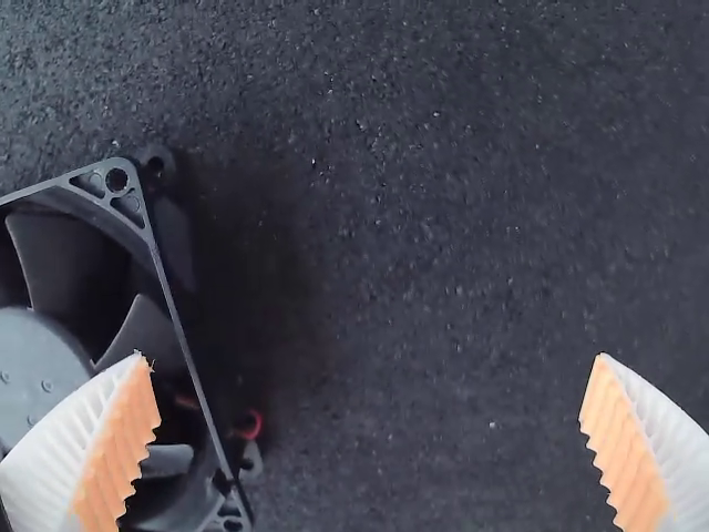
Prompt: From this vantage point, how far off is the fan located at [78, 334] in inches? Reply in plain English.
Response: It's about 4.8in away.

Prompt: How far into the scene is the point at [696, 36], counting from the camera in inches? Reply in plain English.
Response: It's 5.2in away.

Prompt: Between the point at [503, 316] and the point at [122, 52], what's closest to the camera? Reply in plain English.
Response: The point at [122, 52] is the nearer one.

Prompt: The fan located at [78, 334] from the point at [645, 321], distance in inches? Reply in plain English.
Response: Roughly 5.8in.

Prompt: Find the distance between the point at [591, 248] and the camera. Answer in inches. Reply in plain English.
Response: Roughly 5.9in from the viewpoint.

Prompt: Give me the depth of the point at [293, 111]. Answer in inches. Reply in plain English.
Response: That's 5.4in.

